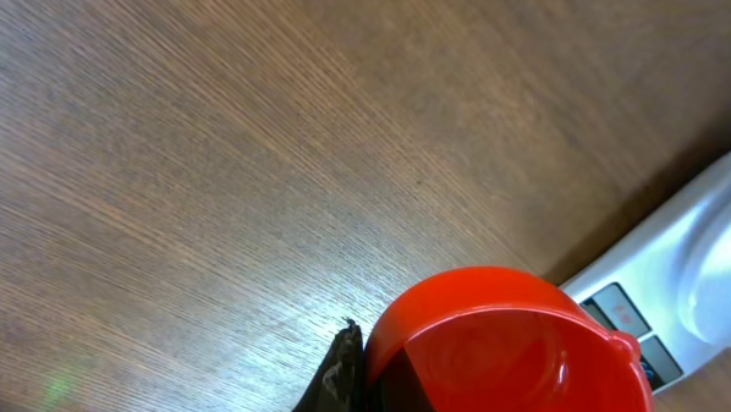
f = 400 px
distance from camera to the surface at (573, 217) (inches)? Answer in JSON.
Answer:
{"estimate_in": 9.1}
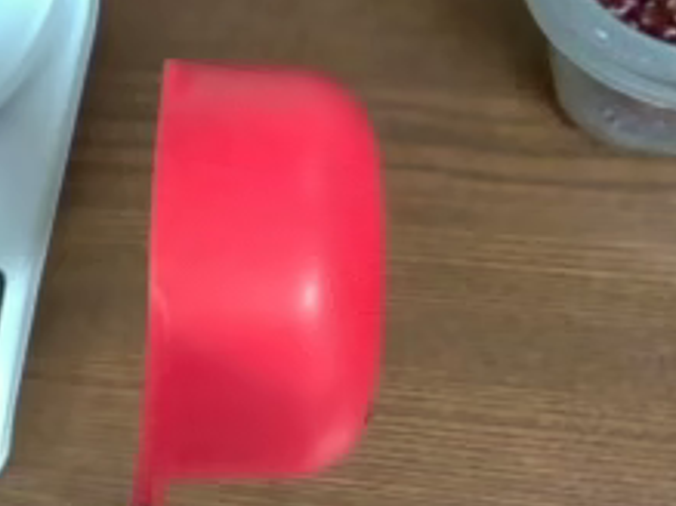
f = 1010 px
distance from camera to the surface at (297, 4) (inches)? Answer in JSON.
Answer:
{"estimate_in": 13.1}
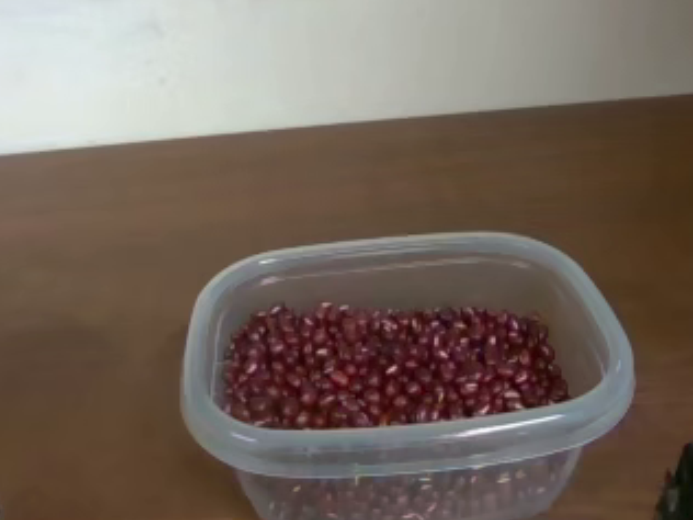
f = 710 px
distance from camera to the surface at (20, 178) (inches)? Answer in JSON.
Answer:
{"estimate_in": 22.2}
